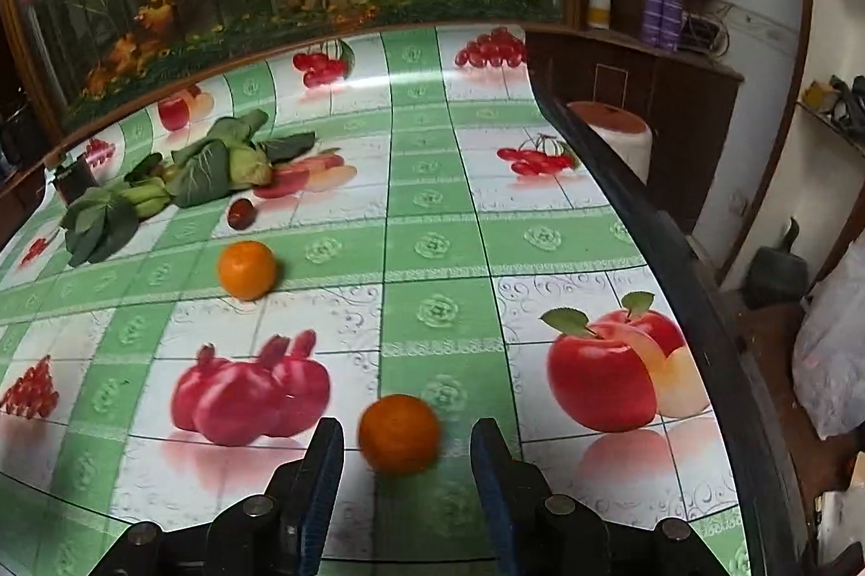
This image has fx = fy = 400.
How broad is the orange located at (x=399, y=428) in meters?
0.030
